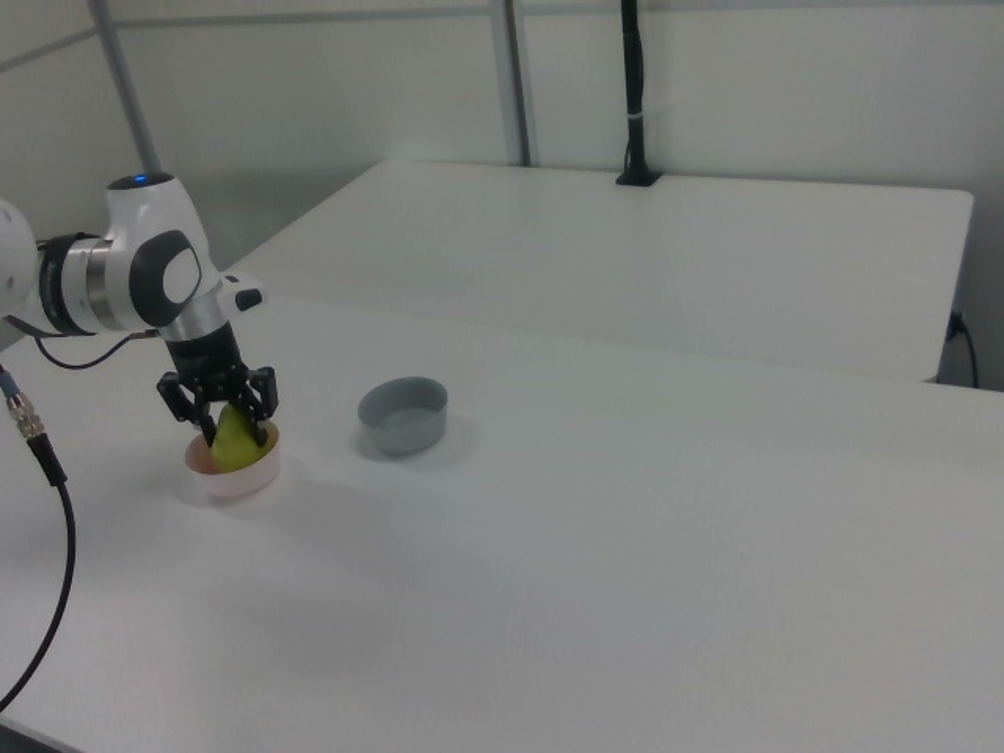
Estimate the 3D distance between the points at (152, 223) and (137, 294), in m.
0.085
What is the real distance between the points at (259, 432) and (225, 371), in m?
0.097
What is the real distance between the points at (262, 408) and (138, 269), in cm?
27.2
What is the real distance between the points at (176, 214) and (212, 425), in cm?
30.8
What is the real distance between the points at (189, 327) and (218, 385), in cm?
9.7
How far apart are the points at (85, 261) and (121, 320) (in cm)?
6.7
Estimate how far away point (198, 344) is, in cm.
108.5
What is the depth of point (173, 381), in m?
1.158
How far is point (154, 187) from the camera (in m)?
0.986
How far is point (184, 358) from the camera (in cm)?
109.5
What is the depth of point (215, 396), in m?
1.154
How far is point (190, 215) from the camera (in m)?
1.027
